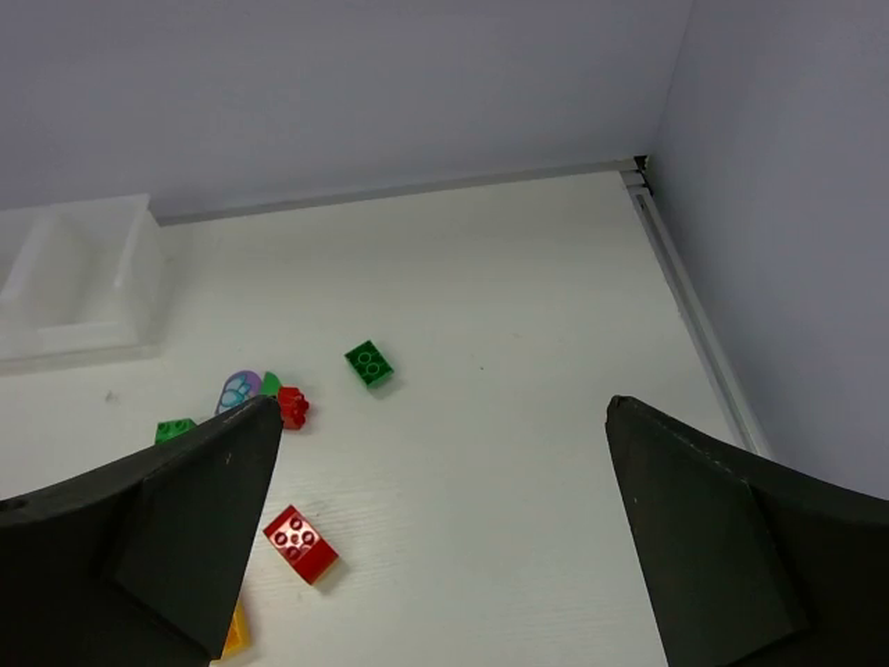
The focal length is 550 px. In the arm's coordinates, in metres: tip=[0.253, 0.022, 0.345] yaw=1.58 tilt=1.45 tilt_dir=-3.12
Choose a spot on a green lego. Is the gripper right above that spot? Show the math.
Green lego: pixel (366, 357)
Where the gripper would land: (474, 602)
Offset right in the picture ≈ -0.104 m
Offset up in the picture ≈ 0.226 m
Picture right, in the arm's axes = (cos(yaw), sin(yaw)) = (cos(1.58), sin(1.58)) = (-0.009, 1.000)
Picture up, in the arm's axes = (-sin(yaw), cos(yaw)) = (-1.000, -0.009)
Move = offset right * picture right + offset up * picture up = -0.104 * (-0.009, 1.000) + 0.226 * (-1.000, -0.009) = (-0.225, -0.106) m
New position = tip + move = (0.253, 0.022) + (-0.225, -0.106) = (0.028, -0.084) m
Distance to move = sqrt((-0.225)^2 + (-0.106)^2) = 0.249 m
Lined up (within 0.02 m)? 0.249 >= 0.02, so no
